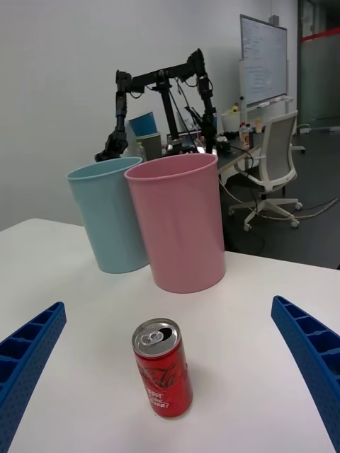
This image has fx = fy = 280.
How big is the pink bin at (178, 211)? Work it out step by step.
Actual size ≈ 26.3 cm
Edges: (169, 157), (191, 291)
Size in pixels = √((191 - 169)² + (291 - 157)²) = 136 px
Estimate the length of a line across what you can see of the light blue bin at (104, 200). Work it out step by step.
Actual size ≈ 26.1 cm
Edges: (104, 161), (111, 272)
Size in pixels = √((111 - 104)² + (272 - 161)²) = 111 px
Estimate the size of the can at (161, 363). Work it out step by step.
Actual size ≈ 10.9 cm
Edges: (151, 319), (175, 416)
Size in pixels = √((175 - 151)² + (416 - 319)²) = 100 px
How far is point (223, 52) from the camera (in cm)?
325.6
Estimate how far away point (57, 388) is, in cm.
37.0
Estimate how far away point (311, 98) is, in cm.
609.5
